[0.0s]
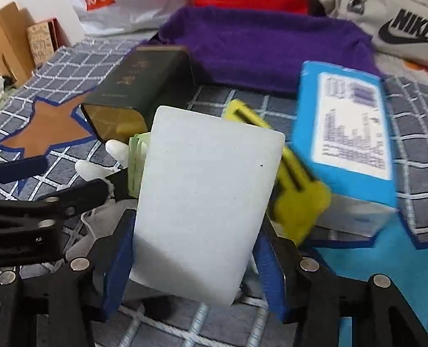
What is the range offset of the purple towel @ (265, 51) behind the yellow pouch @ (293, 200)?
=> 0.215 m
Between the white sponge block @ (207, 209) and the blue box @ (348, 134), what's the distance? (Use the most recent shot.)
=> 0.140 m
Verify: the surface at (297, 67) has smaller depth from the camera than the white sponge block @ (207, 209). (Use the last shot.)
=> no
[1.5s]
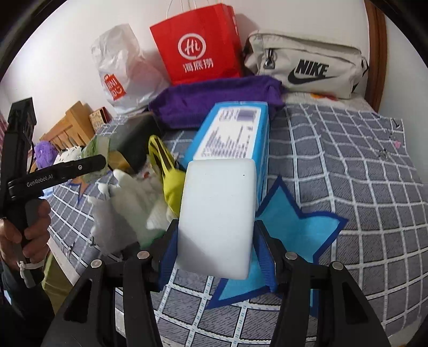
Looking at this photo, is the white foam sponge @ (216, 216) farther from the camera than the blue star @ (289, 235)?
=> no
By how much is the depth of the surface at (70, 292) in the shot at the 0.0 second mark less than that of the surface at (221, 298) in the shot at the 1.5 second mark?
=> 0.070 m
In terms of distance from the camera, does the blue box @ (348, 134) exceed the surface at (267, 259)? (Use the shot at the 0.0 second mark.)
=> yes
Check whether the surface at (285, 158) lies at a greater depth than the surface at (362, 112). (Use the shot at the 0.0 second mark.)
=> no
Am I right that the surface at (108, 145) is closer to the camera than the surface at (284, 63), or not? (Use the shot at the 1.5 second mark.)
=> yes
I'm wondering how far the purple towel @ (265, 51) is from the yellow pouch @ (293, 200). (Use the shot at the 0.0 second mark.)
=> 0.296 m
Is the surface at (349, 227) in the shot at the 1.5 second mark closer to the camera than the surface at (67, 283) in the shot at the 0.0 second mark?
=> no
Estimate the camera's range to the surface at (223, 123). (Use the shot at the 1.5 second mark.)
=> 0.211 m
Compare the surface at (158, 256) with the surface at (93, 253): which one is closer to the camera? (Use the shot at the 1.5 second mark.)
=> the surface at (158, 256)
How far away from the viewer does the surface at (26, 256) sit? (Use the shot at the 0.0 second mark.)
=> 0.093 m
